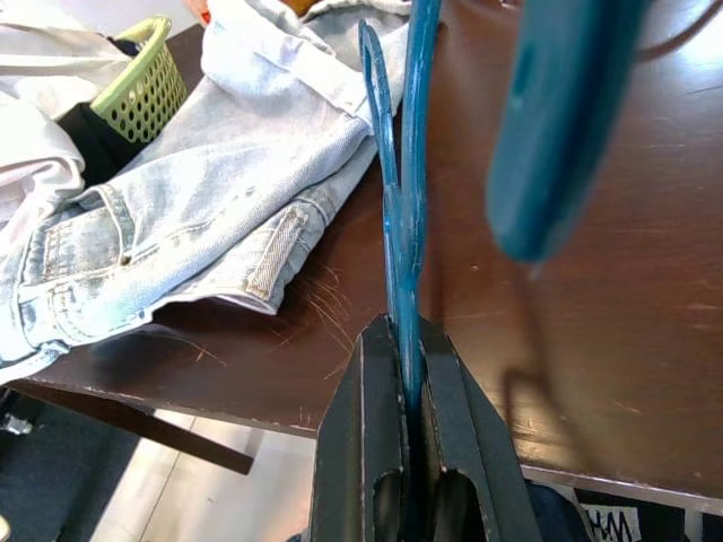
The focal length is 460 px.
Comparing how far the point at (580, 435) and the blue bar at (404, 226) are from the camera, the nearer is the blue bar at (404, 226).
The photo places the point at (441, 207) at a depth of 0.238 metres.
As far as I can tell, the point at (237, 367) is 0.239 metres from the camera.
